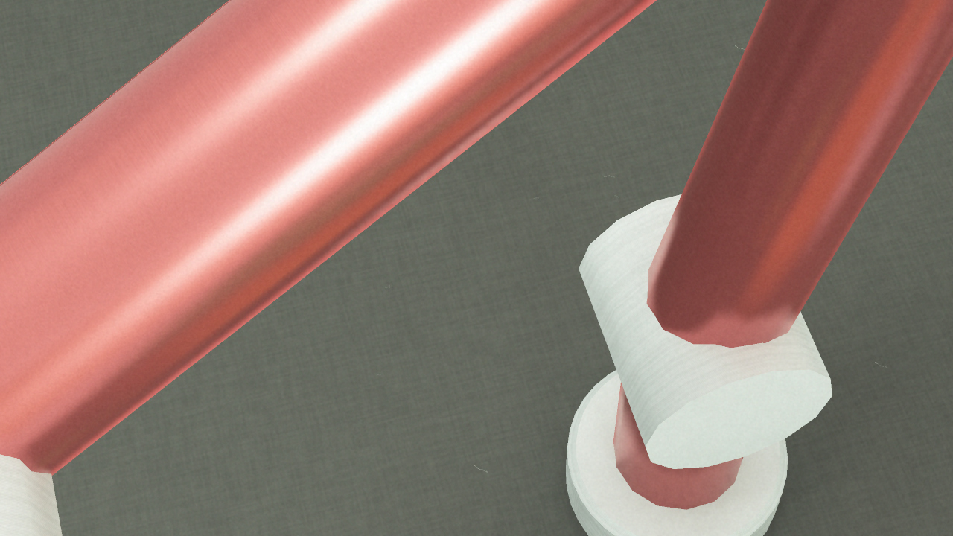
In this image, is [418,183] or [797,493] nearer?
[418,183]

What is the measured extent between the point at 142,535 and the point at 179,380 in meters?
0.086

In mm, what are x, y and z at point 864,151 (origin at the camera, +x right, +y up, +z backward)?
(127, 38, -558)

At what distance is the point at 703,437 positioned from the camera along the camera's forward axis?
691 mm

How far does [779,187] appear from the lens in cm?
57.7

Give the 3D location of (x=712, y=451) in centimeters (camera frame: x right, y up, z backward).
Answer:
(9.8, -7.6, -70.7)

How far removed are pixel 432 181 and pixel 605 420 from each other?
188mm

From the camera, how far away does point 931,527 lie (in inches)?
32.50

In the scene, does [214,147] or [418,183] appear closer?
[214,147]

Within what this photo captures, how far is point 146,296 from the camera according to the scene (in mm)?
376

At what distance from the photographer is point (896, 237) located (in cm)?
91.0

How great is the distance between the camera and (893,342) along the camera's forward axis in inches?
34.54

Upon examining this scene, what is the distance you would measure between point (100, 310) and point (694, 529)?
467mm

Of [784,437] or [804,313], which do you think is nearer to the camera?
[784,437]

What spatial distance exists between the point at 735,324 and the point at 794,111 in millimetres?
121

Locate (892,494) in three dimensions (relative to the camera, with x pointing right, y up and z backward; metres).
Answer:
(0.204, -0.111, -0.835)

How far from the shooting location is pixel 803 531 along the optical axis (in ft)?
2.709

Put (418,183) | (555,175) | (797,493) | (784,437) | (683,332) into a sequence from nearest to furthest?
(418,183)
(683,332)
(784,437)
(797,493)
(555,175)

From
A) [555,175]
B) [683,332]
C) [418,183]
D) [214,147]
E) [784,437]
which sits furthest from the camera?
[555,175]

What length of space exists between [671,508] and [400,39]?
470mm

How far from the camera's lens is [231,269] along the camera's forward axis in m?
0.379

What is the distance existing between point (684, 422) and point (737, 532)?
0.453 ft

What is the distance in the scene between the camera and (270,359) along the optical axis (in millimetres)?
878
